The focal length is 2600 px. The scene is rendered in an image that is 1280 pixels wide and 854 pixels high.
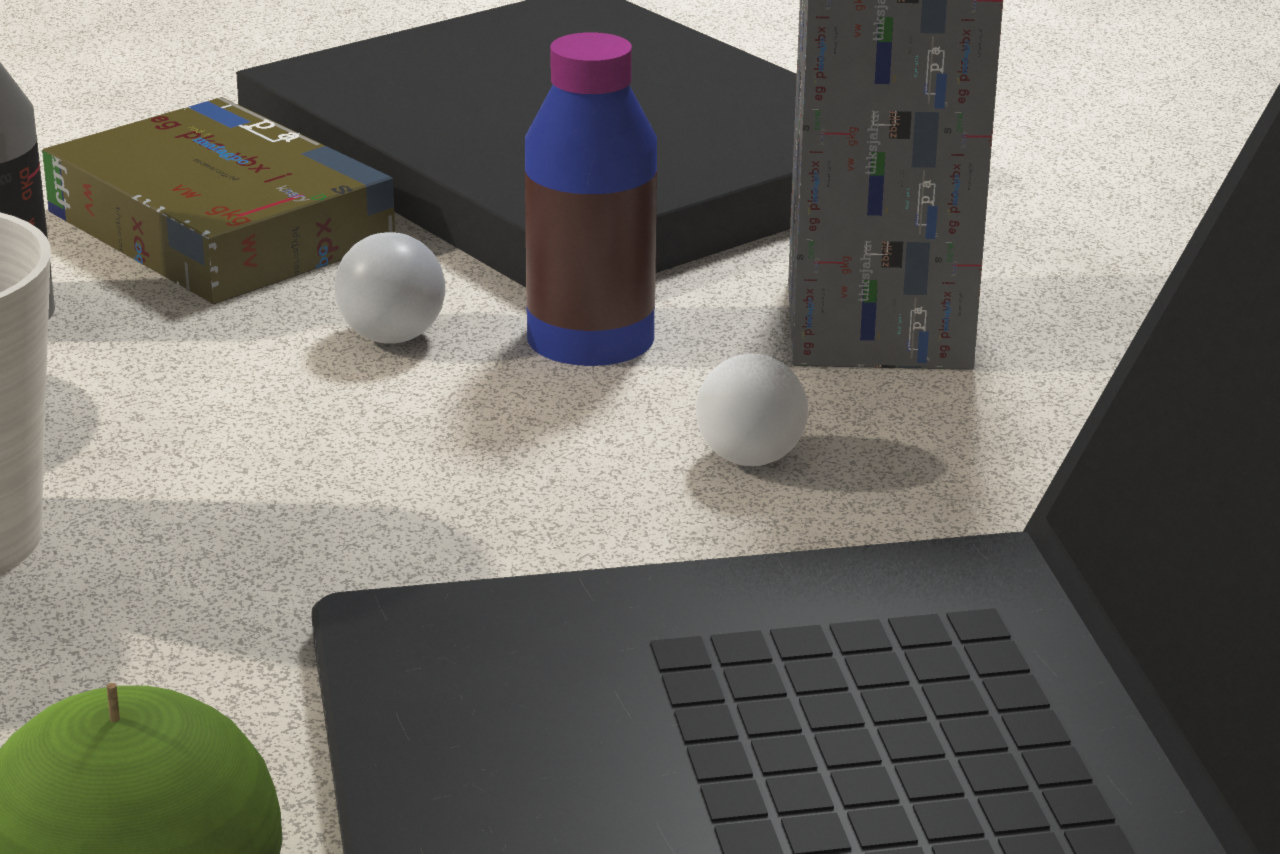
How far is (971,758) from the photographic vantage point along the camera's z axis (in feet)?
2.463

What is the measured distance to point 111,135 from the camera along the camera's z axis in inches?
43.97

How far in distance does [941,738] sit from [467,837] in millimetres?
144

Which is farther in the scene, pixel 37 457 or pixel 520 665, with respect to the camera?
pixel 37 457

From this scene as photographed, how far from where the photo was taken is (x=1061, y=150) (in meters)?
1.192

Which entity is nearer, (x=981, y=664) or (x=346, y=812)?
(x=346, y=812)

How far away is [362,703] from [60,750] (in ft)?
0.455

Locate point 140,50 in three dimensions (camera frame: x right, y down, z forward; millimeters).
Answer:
(-249, -187, 1294)

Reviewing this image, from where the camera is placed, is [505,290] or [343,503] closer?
[343,503]

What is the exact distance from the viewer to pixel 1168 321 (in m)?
0.824

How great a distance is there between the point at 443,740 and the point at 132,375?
287mm

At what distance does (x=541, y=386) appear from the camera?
3.217 ft

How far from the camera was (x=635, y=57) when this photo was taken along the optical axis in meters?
1.218

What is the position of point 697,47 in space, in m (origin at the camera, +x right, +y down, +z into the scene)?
(0.027, -0.180, 1.231)

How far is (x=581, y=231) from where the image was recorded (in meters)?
0.969

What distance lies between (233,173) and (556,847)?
453mm

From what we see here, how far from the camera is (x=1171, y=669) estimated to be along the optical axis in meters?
0.764
